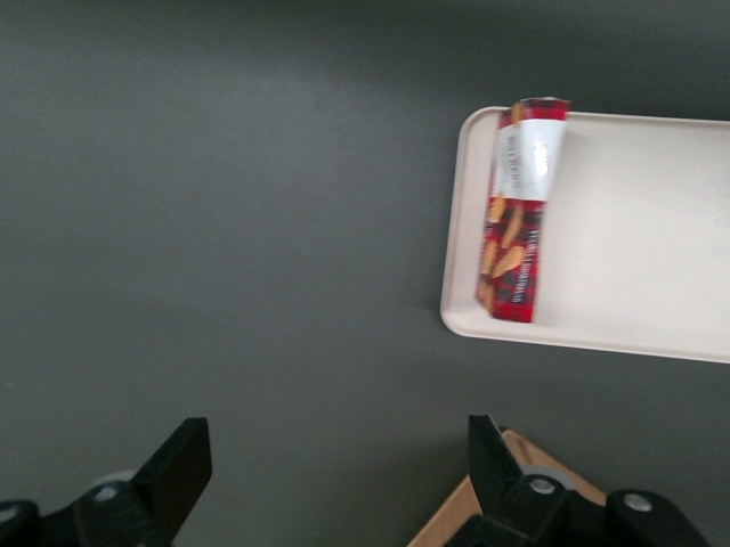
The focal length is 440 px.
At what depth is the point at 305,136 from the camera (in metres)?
0.52

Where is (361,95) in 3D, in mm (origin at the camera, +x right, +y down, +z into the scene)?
(-8, -211, 506)

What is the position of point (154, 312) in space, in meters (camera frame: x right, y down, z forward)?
(-0.281, 0.044, 0.581)

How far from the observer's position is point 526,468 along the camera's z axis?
0.51 meters

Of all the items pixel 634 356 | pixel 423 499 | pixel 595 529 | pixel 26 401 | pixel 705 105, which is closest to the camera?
pixel 595 529

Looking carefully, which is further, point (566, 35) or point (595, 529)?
point (566, 35)

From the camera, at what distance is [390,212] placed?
0.53 m

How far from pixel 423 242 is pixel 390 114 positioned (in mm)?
152

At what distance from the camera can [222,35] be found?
50.9 centimetres

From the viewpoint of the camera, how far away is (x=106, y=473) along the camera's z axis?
0.63 metres

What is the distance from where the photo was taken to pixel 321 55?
1.648 feet

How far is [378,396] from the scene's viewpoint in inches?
22.39

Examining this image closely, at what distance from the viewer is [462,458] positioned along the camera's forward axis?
57.2cm

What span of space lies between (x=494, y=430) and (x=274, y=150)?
466 millimetres

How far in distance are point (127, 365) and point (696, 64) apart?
0.77 metres

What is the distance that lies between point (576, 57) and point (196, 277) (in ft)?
1.68

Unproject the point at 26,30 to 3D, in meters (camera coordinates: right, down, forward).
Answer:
(-0.410, -0.300, 0.532)

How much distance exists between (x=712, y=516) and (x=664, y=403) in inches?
6.33

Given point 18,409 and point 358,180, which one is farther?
point 18,409

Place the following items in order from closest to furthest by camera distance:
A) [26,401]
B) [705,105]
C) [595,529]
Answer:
1. [595,529]
2. [705,105]
3. [26,401]

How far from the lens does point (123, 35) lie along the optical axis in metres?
0.52

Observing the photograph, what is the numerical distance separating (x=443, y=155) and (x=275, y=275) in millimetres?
249

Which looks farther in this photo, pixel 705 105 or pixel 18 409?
pixel 18 409
